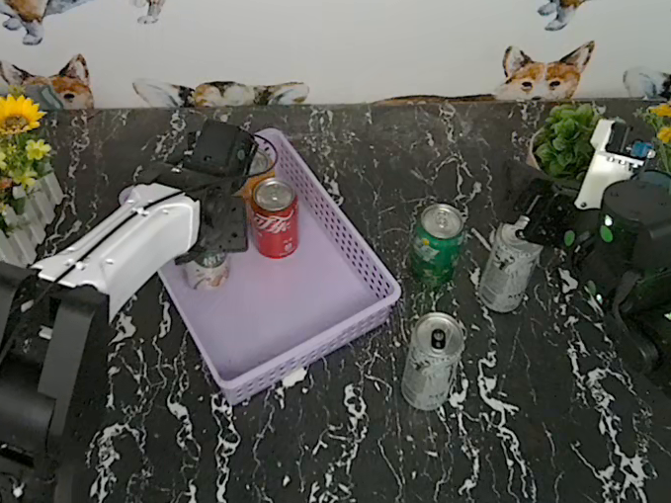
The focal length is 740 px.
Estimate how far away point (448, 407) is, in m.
0.911
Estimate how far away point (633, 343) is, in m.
0.610
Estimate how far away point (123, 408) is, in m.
0.911
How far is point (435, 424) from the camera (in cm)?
89.7
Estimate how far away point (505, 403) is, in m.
0.913
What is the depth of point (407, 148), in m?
1.189
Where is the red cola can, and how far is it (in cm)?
(276, 201), 97.5 cm
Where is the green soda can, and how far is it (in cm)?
(436, 248), 95.5 cm
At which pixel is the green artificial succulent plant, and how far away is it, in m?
(565, 142), 0.998 m
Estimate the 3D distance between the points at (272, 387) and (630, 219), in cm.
50.0
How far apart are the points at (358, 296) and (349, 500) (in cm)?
26.2
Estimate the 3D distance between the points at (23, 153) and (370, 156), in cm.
52.0
